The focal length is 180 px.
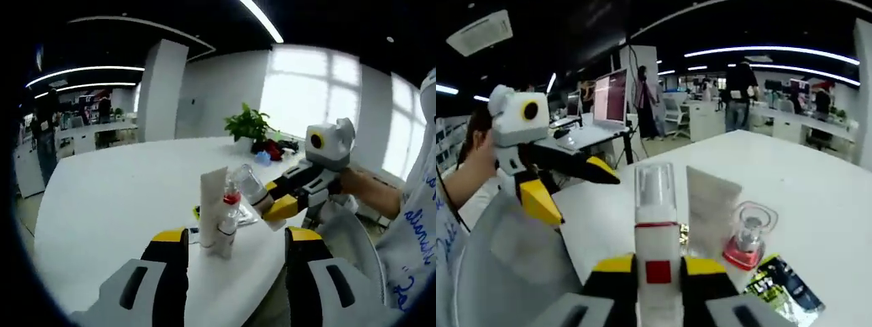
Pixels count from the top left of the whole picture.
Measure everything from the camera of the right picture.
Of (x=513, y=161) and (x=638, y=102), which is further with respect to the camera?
(x=638, y=102)

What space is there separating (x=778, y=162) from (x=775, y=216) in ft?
1.210

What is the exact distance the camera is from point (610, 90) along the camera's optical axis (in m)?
0.707

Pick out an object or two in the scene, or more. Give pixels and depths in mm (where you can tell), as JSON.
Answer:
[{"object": "dark sachet", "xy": [783, 289], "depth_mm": 159}, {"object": "clear pump bottle", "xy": [657, 254]}, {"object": "laptop", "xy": [609, 99], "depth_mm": 720}, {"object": "small bottle", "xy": [749, 239], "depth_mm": 119}, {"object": "tube", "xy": [710, 205], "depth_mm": 152}]

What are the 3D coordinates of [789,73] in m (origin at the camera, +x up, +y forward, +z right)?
(2.545, 3.245, 3.570)

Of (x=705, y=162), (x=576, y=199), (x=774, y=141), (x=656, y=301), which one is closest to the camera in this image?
(x=656, y=301)

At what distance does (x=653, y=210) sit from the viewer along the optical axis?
4.22 inches

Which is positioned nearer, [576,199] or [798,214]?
[798,214]

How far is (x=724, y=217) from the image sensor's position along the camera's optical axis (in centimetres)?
14.2

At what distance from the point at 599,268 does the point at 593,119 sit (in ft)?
2.947

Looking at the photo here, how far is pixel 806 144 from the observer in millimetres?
1986

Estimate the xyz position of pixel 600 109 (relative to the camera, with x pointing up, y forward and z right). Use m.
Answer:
(0.267, 0.802, -0.261)

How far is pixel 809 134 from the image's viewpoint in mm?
2083

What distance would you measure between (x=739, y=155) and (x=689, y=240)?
59.9 centimetres

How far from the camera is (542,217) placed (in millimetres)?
117

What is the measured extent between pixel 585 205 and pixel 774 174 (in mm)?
608

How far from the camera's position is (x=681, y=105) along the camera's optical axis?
3204 mm

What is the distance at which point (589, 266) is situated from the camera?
0.864 ft
